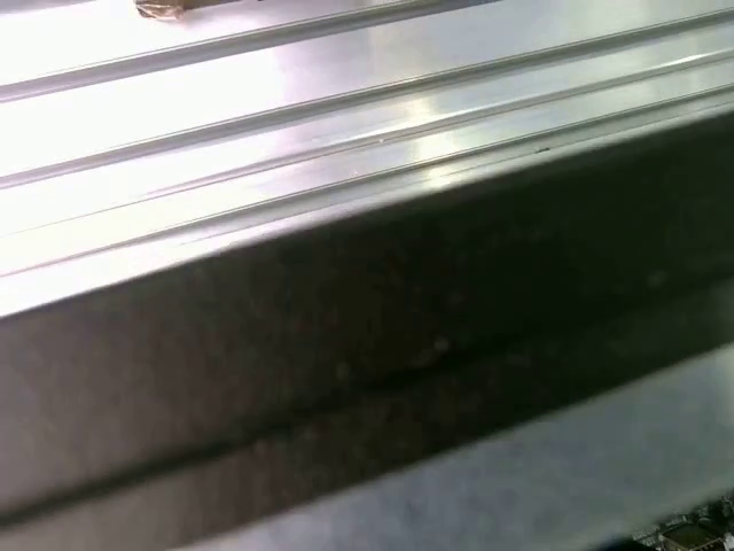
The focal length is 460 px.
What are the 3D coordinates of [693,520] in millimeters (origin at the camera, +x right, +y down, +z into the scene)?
(126, 92, 173)

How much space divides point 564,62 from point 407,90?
0.079 meters

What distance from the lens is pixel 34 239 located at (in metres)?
0.184

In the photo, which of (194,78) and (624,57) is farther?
(624,57)

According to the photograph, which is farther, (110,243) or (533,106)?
(533,106)

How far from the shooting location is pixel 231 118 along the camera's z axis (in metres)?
0.199

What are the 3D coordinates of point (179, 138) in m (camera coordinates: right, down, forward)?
(-0.080, -0.061, 0.195)

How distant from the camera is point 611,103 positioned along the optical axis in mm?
217

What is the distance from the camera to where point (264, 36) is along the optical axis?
206mm

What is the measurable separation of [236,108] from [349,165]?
56 millimetres

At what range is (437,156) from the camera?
0.205 metres

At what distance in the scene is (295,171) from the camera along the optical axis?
0.200 meters

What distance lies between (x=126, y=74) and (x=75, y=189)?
0.056 metres

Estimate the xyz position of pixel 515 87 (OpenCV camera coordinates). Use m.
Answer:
(0.071, -0.091, 0.214)

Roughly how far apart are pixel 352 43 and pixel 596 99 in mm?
119

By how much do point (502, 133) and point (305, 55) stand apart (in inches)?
3.83

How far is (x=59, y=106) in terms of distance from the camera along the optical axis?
0.192m

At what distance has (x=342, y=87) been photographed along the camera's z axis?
206mm

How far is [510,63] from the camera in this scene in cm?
21.6

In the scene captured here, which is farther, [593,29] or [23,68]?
[593,29]

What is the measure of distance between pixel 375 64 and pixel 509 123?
6.8 centimetres
